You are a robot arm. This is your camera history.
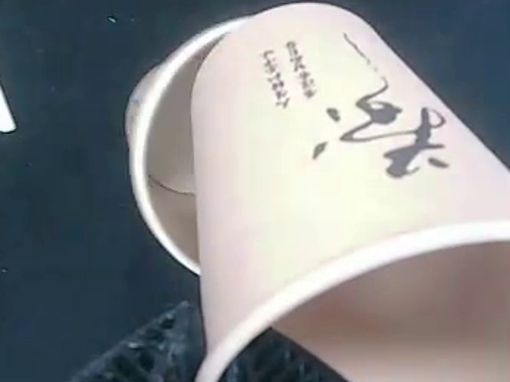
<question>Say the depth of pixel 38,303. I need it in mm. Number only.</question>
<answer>265</answer>
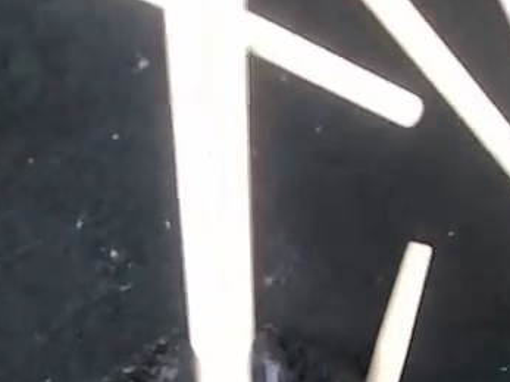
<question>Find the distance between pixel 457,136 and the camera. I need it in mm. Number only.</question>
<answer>127</answer>
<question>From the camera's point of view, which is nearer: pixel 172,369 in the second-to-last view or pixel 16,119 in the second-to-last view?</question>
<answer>pixel 172,369 in the second-to-last view</answer>
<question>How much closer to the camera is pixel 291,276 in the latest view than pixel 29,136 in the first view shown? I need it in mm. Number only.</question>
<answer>126</answer>
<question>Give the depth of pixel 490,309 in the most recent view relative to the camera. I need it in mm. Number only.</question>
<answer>136</answer>
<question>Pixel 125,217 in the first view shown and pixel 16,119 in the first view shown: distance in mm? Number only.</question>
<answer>54</answer>
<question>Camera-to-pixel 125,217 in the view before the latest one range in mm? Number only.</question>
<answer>268</answer>
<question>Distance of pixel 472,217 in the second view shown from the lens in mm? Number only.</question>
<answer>131</answer>
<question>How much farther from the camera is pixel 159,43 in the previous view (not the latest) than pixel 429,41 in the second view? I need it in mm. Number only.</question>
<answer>136</answer>
